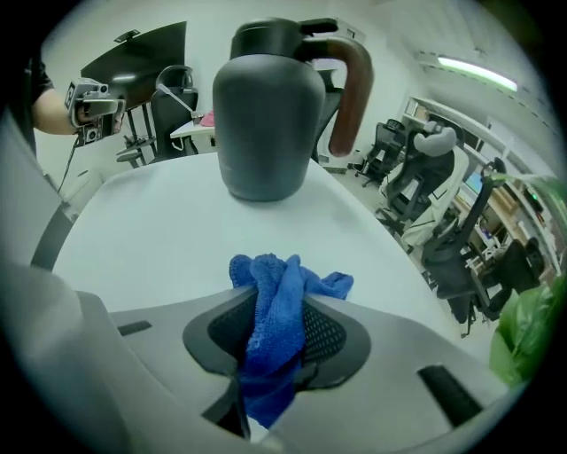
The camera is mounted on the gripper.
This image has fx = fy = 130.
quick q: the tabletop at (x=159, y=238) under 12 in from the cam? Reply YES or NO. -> YES
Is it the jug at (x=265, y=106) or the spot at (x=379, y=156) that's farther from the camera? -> spot at (x=379, y=156)
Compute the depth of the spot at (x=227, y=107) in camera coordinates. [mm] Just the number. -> 105
